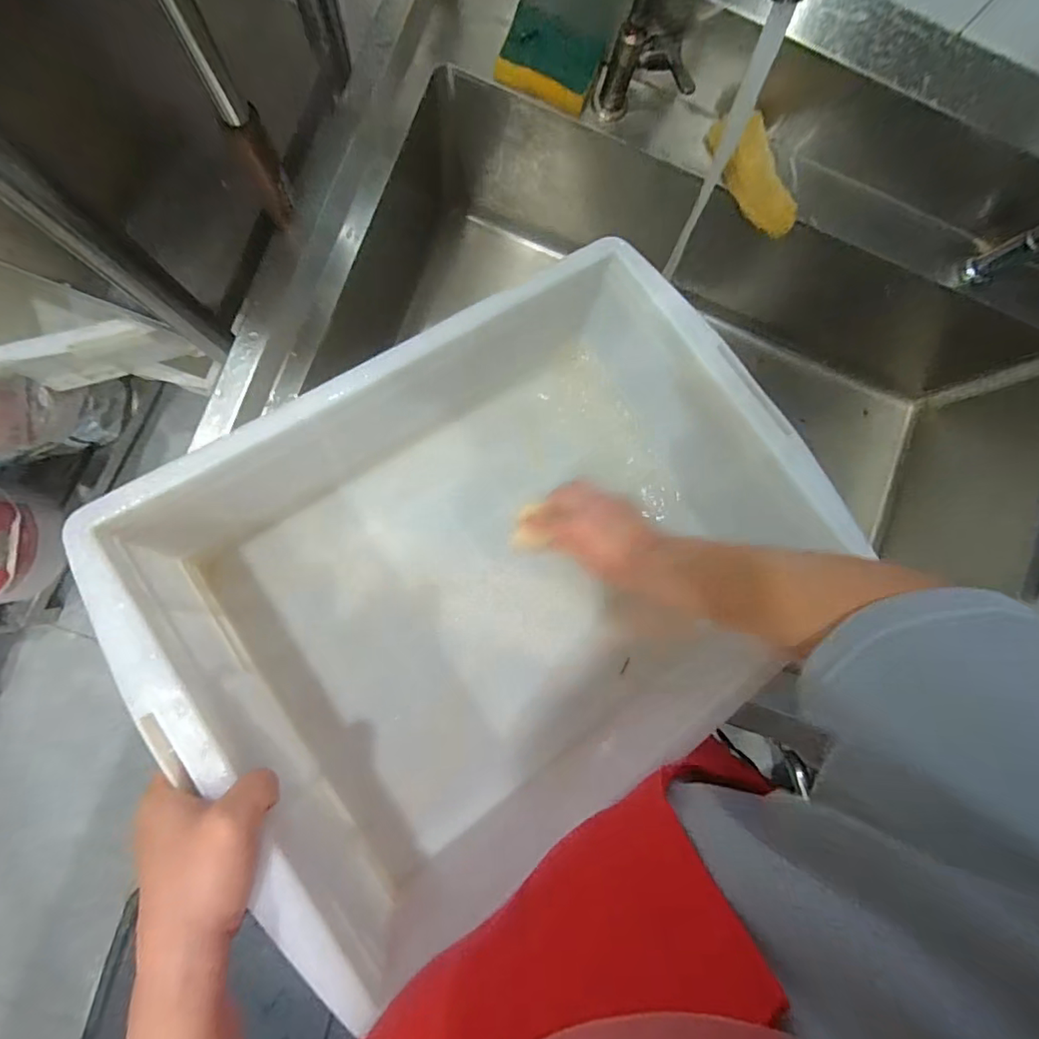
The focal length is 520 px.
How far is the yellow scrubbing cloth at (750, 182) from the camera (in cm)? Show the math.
Edge pixels: (724, 119), (770, 237)
Actual span ≈ 14.7 cm
Span in the image = sqrt((770 - 724)^2 + (237 - 119)^2) = 127 px
Depth = focal length * actual span / span in the image = 520 * 14.7 / 127 = 60.2 cm
